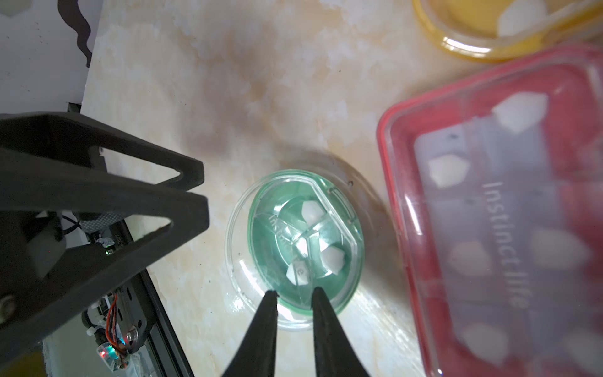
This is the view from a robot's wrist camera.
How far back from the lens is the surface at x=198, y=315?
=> 198 millimeters
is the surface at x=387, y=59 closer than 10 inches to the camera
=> yes
